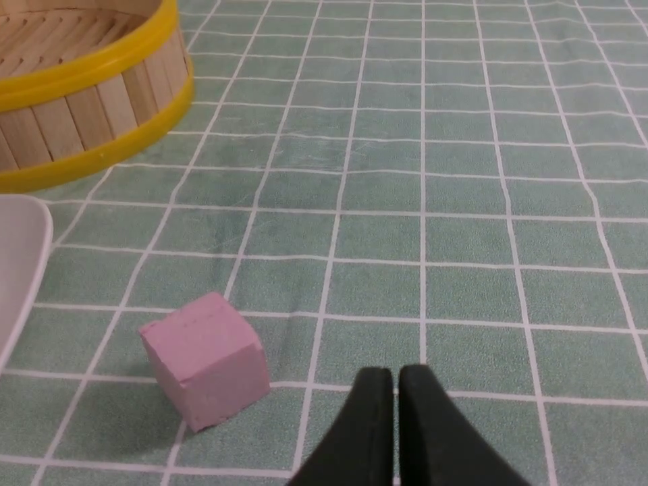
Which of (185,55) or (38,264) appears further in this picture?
(185,55)

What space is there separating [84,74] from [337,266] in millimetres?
187

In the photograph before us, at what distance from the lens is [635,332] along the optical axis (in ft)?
0.922

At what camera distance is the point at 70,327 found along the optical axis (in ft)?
1.003

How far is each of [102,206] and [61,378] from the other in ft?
0.416

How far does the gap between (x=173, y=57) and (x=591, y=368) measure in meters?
0.333

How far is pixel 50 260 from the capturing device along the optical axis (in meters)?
0.344

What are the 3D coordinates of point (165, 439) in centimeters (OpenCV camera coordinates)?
(-6.5, 8.0, 25.5)

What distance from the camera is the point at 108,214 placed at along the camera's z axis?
0.371 metres

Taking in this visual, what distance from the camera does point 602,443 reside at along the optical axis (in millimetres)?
239

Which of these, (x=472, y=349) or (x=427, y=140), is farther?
(x=427, y=140)

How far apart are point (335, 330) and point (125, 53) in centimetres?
22.1

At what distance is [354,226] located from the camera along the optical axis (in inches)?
13.86

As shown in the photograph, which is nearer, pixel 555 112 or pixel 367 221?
pixel 367 221

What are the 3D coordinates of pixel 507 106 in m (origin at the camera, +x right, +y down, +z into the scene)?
(0.137, -0.102, 0.449)

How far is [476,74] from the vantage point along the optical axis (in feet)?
1.608

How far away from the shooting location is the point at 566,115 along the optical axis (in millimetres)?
435

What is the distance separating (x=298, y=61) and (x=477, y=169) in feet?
0.675

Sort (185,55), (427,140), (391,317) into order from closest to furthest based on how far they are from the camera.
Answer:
(391,317) < (427,140) < (185,55)

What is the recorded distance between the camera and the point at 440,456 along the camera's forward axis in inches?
3.18

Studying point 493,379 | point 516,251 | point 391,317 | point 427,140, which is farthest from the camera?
point 427,140

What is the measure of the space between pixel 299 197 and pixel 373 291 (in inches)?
3.65

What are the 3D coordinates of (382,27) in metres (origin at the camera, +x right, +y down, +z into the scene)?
(0.054, -0.199, 0.569)
